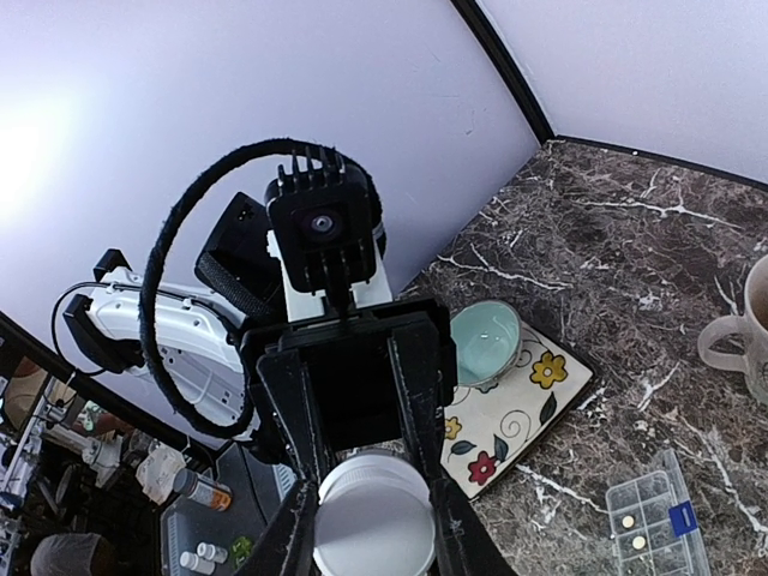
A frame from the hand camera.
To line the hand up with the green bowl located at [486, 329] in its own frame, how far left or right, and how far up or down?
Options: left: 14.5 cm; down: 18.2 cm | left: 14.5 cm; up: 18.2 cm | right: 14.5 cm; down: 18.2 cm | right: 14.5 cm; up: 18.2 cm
right: 14.5 cm; down: 18.2 cm

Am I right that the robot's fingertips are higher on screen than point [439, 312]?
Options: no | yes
no

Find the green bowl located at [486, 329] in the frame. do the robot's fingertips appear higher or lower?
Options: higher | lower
lower

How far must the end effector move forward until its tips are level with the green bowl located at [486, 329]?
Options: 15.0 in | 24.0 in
15.0 in

